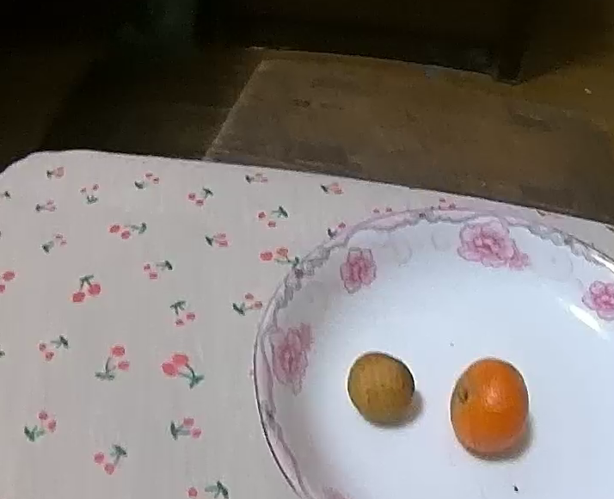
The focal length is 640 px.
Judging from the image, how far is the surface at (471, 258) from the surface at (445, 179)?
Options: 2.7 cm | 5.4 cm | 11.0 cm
11.0 cm
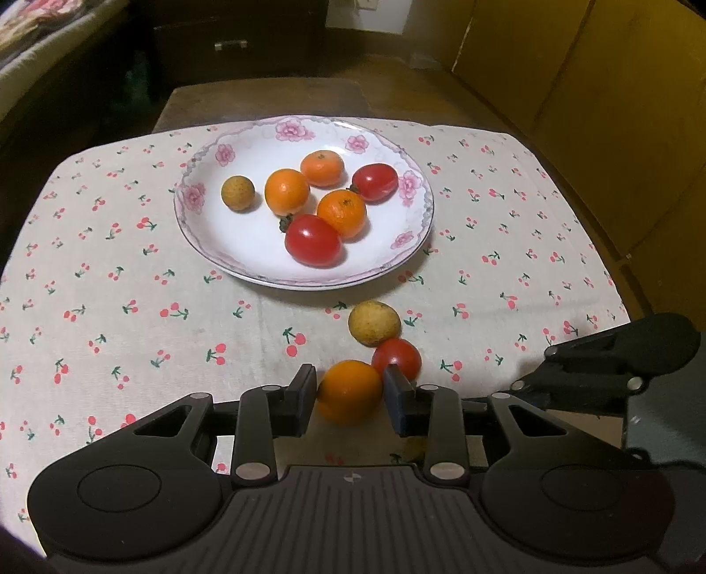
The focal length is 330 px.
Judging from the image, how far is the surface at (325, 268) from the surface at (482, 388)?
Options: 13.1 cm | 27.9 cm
13.1 cm
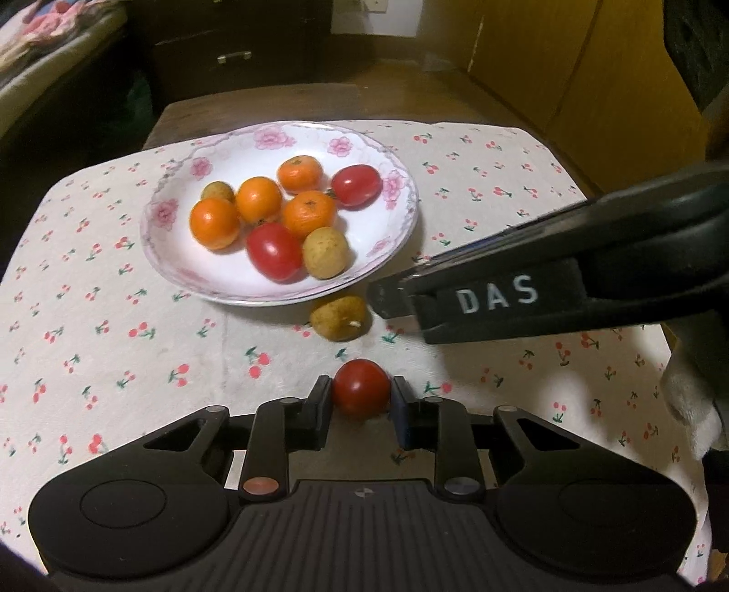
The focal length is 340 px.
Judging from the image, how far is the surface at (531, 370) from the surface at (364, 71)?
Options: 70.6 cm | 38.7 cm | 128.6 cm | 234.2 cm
128.6 cm
